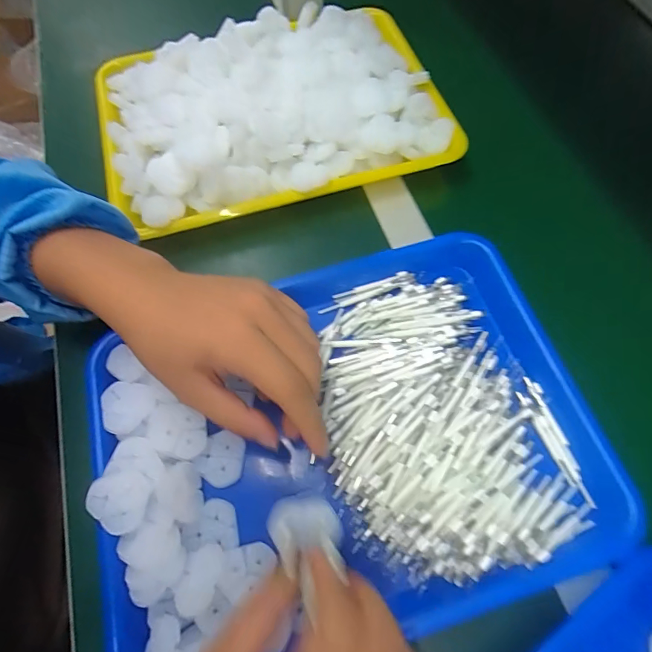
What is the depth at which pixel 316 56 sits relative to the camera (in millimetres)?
386

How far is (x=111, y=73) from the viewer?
16.99 inches

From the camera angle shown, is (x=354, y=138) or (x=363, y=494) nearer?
(x=363, y=494)

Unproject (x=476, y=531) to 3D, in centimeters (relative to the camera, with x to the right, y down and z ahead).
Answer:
(9.4, 12.8, 26.2)

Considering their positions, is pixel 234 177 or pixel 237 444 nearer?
pixel 237 444

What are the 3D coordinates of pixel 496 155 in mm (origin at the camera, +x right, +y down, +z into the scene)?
(423, -420, 1031)

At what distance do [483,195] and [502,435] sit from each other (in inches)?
38.21

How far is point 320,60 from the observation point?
1.266ft

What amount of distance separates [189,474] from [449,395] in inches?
7.51

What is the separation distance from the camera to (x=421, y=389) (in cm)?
30.3

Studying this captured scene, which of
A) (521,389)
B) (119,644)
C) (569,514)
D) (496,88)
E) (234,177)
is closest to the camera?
(119,644)

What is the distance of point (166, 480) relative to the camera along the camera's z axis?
0.271 meters

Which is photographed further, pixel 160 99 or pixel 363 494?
pixel 160 99

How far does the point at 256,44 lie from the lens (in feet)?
1.318

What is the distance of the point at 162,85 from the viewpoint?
1.283 ft

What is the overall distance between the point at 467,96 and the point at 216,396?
0.890m

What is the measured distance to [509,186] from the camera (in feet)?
3.528

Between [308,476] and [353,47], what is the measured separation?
1.238 ft

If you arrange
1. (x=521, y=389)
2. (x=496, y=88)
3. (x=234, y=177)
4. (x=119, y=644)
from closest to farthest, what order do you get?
(x=119, y=644), (x=521, y=389), (x=234, y=177), (x=496, y=88)

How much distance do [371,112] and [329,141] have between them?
49mm

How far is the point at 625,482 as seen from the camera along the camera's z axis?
270 mm

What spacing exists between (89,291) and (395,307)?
0.716 feet

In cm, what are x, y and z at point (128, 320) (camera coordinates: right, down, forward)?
(-12.4, -0.3, 26.4)
